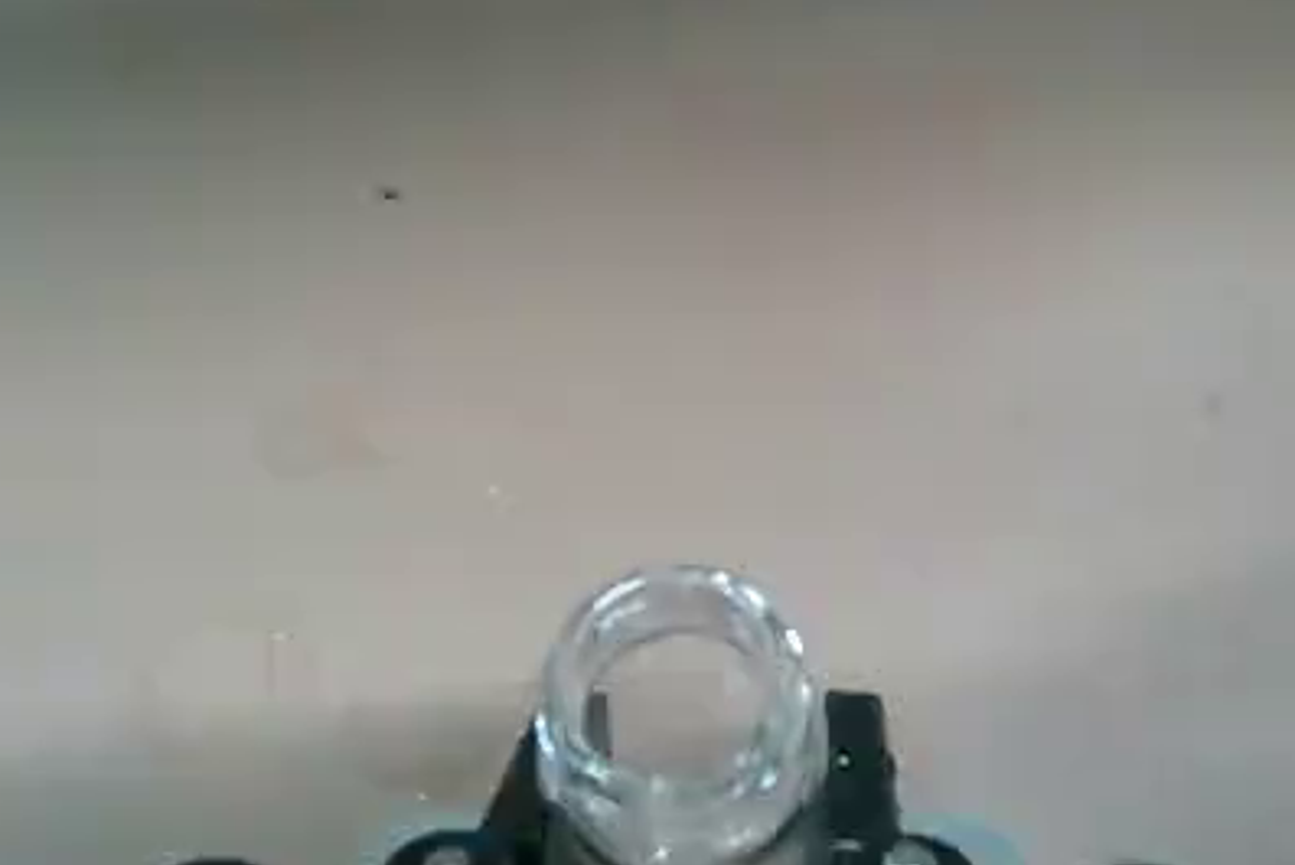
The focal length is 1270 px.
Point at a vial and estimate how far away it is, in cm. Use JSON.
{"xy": [686, 778], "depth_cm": 11.5}
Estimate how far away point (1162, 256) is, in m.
0.25
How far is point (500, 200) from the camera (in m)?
0.27
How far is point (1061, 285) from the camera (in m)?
0.25
